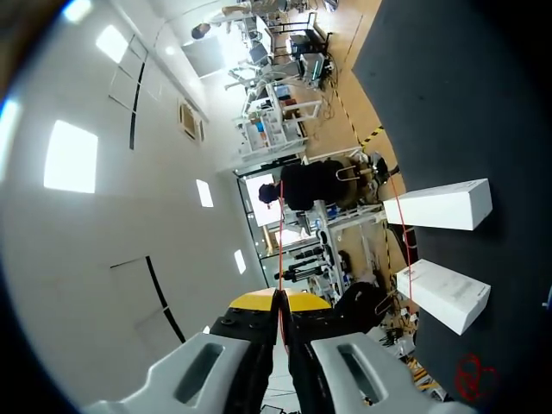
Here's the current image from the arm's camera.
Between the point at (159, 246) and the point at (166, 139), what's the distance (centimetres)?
Around 174.2 centimetres.
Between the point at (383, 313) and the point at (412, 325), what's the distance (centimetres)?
Around 53.1 centimetres.
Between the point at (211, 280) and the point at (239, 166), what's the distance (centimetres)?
Around 311.8 centimetres.
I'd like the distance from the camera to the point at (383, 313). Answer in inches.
Its depth is about 58.8 inches.
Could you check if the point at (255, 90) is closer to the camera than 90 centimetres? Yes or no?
No.
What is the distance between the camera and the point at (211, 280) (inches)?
The depth is 112.2 inches.
